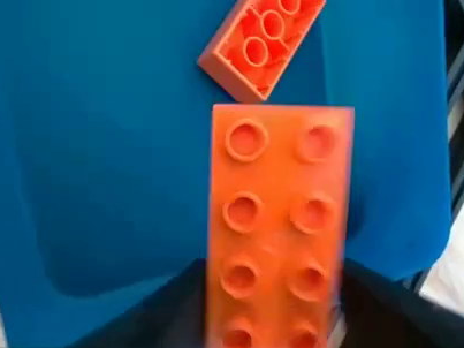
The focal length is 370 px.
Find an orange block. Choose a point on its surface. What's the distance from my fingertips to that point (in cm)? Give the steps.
Where the fingertips would meet: pixel (273, 273), depth ≈ 10.9 cm
Orange block: pixel (282, 145), depth ≈ 9.0 cm
Ahead = object depth - fingertip depth = 9.0 - 10.9 = -1.9 cm
Right of the fingertips ≈ 0.0 cm
Down from the fingertips ≈ -3.4 cm
Straight-line distance = √(ahead² + right² + down²) = √((-1.9)² + 0.0² + (-3.4)²) = 3.9 cm
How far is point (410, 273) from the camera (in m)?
0.166
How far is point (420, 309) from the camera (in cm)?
7.2
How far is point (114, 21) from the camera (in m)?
0.156
